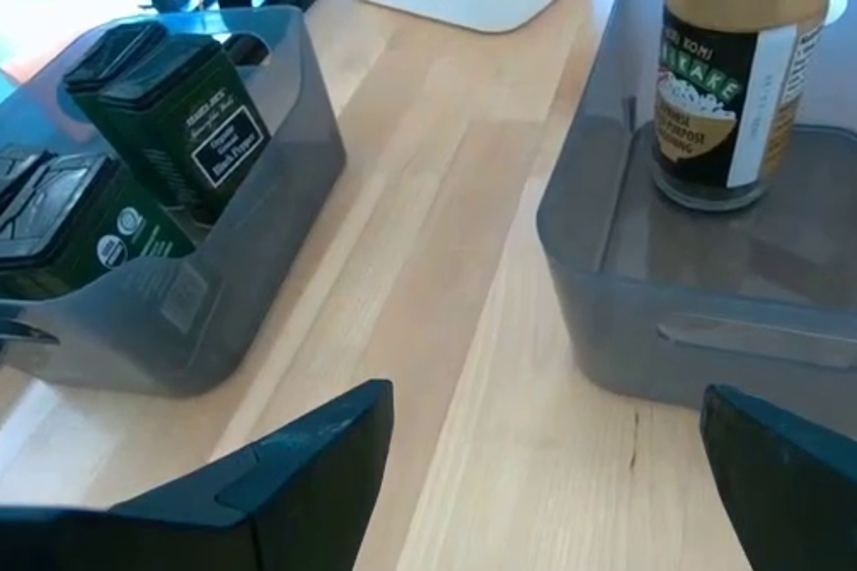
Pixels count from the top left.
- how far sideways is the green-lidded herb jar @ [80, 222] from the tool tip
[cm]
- left 16.7 cm
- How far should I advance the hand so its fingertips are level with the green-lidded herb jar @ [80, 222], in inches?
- 4.2 in
